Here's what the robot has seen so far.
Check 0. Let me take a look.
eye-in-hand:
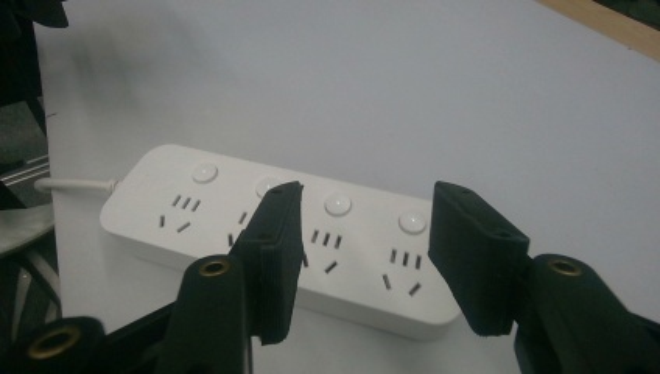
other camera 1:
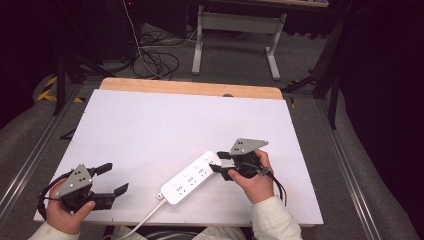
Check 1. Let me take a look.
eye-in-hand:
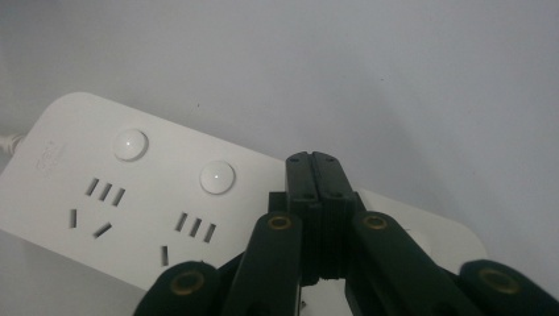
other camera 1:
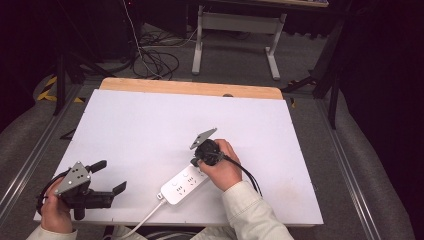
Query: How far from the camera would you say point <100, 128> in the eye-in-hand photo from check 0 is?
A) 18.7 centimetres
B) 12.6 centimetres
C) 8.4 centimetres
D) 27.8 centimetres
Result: D) 27.8 centimetres
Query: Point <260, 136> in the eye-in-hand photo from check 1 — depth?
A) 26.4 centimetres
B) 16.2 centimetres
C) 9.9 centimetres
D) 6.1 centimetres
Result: B) 16.2 centimetres
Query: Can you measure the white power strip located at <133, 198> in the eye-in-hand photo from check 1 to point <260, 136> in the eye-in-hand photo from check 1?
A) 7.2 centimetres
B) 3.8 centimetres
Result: A) 7.2 centimetres
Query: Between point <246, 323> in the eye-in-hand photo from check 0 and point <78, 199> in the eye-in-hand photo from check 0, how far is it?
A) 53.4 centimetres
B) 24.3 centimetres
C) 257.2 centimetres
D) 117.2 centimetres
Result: B) 24.3 centimetres
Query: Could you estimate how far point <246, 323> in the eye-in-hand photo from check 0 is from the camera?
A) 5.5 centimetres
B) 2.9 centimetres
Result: A) 5.5 centimetres
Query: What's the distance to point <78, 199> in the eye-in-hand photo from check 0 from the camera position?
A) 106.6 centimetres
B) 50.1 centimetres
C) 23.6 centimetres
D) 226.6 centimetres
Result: C) 23.6 centimetres
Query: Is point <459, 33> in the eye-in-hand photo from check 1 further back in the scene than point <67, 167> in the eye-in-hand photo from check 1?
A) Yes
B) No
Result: A) Yes
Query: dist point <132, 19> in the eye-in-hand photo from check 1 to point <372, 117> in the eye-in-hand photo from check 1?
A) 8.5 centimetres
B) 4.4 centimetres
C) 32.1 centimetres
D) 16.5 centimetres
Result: D) 16.5 centimetres
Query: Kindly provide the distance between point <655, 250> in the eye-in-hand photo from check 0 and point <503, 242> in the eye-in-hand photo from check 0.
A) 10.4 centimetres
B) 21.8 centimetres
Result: B) 21.8 centimetres
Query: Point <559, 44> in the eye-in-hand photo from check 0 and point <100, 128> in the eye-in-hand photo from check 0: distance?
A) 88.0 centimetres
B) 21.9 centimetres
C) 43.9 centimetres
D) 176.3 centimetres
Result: C) 43.9 centimetres
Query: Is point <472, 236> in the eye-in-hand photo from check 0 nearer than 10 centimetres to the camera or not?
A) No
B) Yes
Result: B) Yes
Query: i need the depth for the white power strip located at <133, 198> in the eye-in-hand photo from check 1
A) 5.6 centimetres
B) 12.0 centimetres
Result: B) 12.0 centimetres
